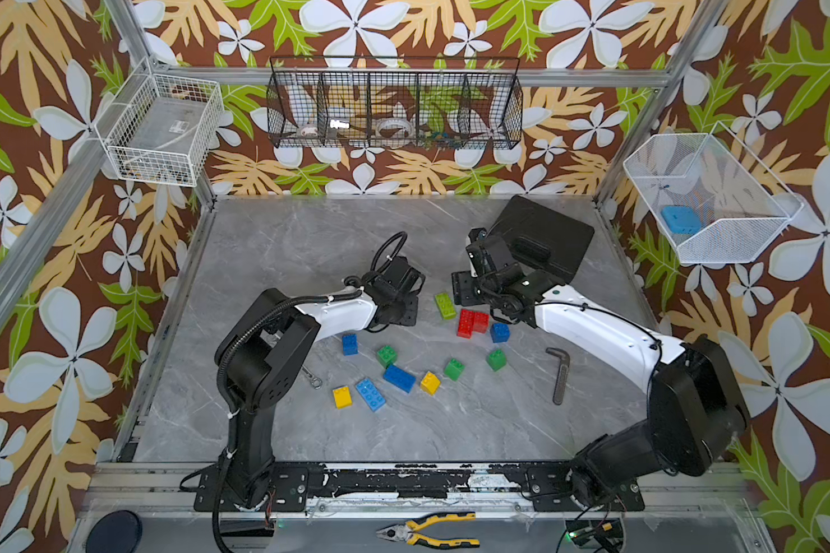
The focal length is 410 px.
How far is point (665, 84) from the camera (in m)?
0.95
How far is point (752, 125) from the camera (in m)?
0.75
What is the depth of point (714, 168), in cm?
83.2
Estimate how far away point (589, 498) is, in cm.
67.3
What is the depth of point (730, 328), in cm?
79.2
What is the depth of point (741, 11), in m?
0.79
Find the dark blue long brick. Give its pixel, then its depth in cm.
(405, 380), 87.7 cm
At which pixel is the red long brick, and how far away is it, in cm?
(470, 323), 94.9 cm
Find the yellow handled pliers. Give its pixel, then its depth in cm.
(409, 530), 70.6 cm
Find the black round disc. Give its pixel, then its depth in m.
(118, 531), 0.695 m
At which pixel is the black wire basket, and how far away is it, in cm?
(425, 102), 97.8 cm
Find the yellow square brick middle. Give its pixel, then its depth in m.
(430, 384), 0.865 m
